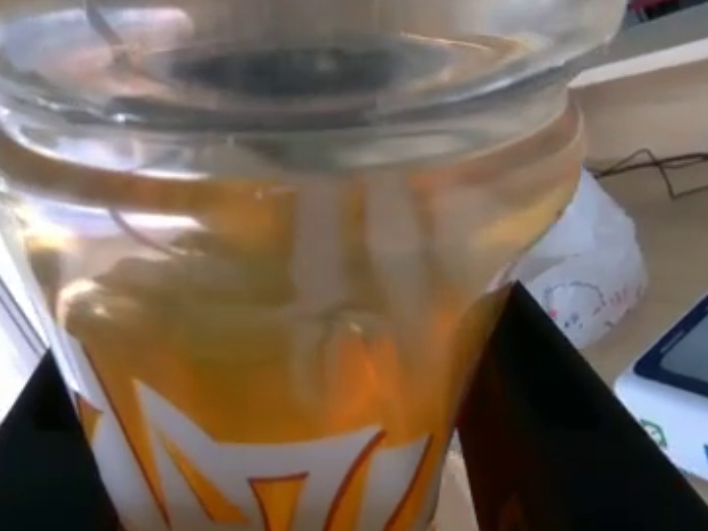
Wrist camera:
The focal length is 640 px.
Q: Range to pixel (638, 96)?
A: 89.3 cm or so.
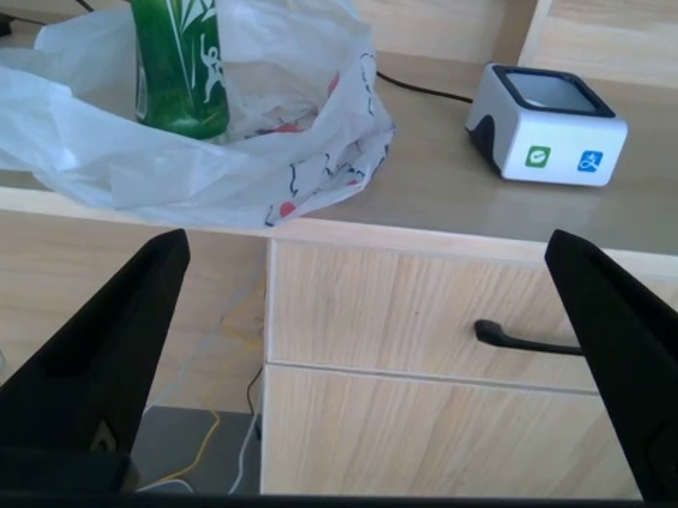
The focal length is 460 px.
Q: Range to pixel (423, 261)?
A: 33.3 cm or so.
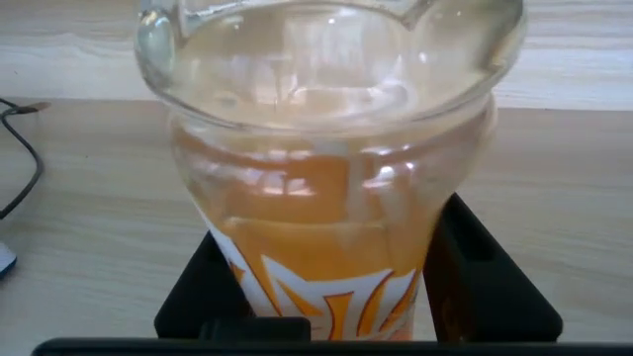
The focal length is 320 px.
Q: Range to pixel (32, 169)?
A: 34.3 cm or so.
